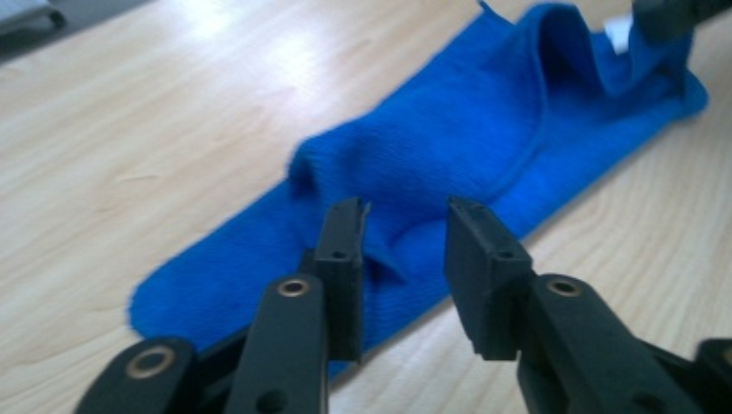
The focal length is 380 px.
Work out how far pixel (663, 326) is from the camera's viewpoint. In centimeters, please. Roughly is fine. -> 15 cm
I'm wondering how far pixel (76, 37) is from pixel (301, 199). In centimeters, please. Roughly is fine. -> 26 cm
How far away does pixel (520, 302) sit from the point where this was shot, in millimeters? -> 71 mm
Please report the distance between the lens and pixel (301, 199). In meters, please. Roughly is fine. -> 0.18 m
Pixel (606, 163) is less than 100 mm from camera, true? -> no
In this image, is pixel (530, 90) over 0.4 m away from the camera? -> no
